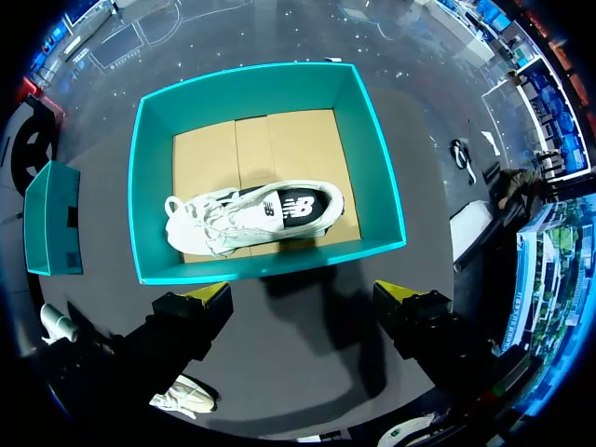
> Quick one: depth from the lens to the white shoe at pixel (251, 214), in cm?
About 26.1 cm.
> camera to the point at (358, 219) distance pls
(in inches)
About 14.5 in.
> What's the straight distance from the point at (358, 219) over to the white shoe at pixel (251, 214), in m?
About 0.207 m.
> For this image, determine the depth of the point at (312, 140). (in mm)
About 378 mm.
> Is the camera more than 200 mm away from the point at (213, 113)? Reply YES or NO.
YES.
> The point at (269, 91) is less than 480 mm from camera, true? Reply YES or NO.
YES.
